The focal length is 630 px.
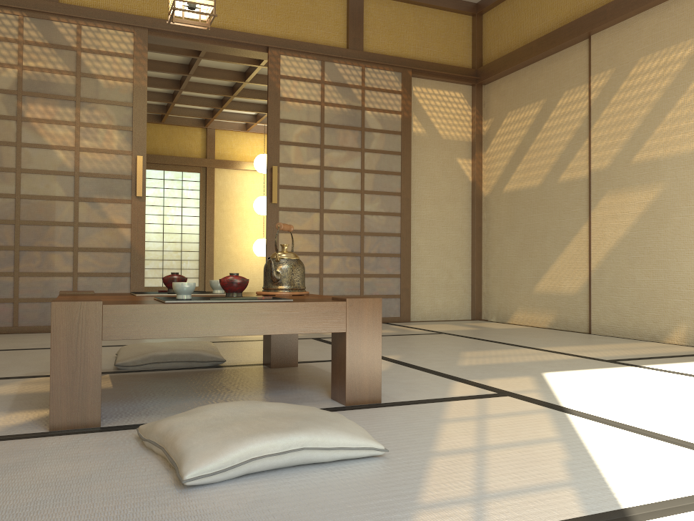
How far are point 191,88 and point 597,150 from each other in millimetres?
5882

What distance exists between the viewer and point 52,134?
4.52 meters

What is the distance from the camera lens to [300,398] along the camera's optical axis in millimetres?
2177

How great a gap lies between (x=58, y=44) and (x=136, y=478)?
13.5 feet

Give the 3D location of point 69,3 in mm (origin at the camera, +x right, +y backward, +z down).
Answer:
(-2036, -4672, -1887)

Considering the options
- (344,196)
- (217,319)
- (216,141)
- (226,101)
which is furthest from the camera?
(216,141)

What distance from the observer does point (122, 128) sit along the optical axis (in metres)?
4.70

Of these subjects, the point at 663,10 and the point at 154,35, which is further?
the point at 154,35

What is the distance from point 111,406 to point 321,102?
377cm

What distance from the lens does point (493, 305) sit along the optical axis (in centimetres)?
585

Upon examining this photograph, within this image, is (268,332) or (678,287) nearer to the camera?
(268,332)

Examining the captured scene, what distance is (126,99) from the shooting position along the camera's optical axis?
4.72 m

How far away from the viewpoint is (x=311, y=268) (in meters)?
5.27

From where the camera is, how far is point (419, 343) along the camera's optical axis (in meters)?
3.92

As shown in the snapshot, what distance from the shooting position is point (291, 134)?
522 cm

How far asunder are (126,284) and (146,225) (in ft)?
20.1

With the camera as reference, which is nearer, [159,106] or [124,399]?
[124,399]

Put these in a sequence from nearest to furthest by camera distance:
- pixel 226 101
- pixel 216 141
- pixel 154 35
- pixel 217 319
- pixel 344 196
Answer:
pixel 217 319, pixel 154 35, pixel 344 196, pixel 226 101, pixel 216 141

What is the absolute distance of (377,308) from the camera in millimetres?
2113

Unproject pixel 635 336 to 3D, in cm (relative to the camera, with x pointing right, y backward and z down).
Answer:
(197, -432, 52)

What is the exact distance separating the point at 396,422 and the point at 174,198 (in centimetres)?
952

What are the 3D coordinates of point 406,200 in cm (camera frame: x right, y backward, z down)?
(53, -562, -54)

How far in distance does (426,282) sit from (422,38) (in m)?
2.25
